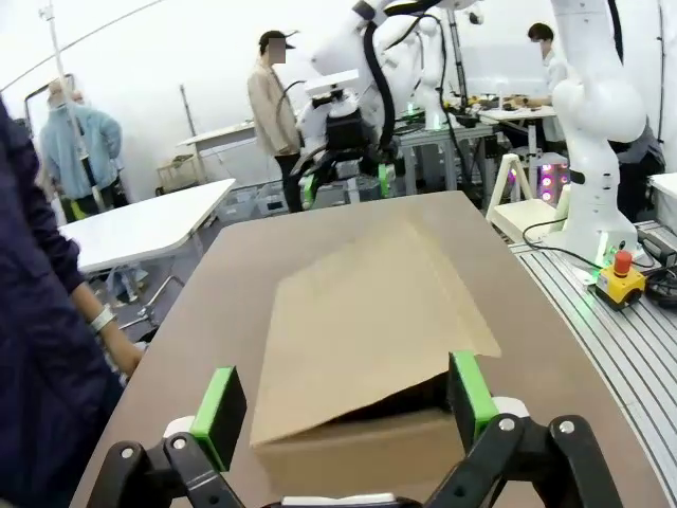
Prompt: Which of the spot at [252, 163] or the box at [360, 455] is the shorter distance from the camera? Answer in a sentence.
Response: For the spot at [252, 163] versus the box at [360, 455], closer to the camera is the box at [360, 455].

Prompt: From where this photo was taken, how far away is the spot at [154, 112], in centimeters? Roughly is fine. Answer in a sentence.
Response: The distance between the lens and the spot at [154, 112] is 370 cm.

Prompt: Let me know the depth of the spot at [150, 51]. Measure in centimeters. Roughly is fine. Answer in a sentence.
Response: The camera sees the spot at [150, 51] at a depth of 338 cm.

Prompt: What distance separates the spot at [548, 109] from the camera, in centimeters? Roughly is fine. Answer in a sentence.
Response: Along the camera's viewing axis, the spot at [548, 109] is 218 cm out.

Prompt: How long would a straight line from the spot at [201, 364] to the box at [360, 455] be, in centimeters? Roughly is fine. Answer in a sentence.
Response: Measured point to point, the spot at [201, 364] and the box at [360, 455] are 30 cm apart.

